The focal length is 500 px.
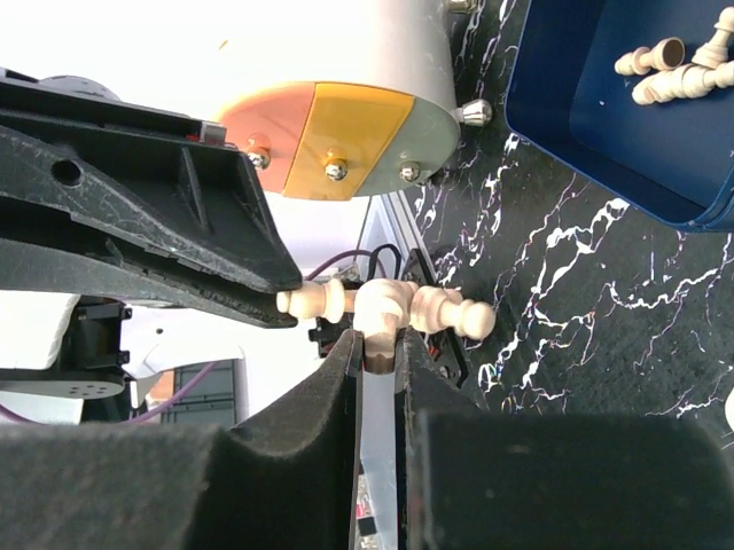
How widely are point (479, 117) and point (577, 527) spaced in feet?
1.528

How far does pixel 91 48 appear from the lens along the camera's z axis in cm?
59.0

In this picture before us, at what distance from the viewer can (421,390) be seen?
0.093m

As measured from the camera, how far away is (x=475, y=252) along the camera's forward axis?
501 millimetres

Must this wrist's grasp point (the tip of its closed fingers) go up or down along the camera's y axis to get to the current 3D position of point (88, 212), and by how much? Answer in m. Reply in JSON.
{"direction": "up", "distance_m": 0.039}

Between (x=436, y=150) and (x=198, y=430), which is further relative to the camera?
(x=436, y=150)

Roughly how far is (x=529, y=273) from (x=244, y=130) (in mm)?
274

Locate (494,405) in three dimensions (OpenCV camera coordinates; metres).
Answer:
(0.123, 0.125, 0.468)

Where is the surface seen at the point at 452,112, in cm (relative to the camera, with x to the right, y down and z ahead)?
(7.7, -14.5, 44.2)

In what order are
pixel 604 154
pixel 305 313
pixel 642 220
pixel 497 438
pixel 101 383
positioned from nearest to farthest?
pixel 497 438 → pixel 305 313 → pixel 642 220 → pixel 604 154 → pixel 101 383

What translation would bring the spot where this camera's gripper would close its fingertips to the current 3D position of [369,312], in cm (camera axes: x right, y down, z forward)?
(-0.4, -0.8, 0.0)

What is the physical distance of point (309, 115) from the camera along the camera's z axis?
1.357 feet

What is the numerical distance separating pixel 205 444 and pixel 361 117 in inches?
16.05

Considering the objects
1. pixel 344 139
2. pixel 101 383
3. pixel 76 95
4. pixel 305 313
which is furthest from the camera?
pixel 101 383

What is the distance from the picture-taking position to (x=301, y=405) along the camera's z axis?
8.7 cm

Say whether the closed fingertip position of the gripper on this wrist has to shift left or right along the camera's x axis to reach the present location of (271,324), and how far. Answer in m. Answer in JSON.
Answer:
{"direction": "left", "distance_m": 0.035}

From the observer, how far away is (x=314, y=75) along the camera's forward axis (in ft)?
1.255

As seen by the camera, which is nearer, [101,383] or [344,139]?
[344,139]

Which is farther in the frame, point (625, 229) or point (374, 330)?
point (625, 229)

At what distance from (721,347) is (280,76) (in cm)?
34.6

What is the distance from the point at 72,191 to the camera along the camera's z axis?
164 mm

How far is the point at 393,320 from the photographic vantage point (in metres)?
0.146

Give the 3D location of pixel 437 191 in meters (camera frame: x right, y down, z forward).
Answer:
(0.085, -0.099, 0.590)

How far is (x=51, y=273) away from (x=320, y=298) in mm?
93

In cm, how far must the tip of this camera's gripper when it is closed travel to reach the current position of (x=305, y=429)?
7.6

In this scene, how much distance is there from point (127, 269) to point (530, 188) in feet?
1.079

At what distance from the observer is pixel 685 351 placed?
0.874 ft
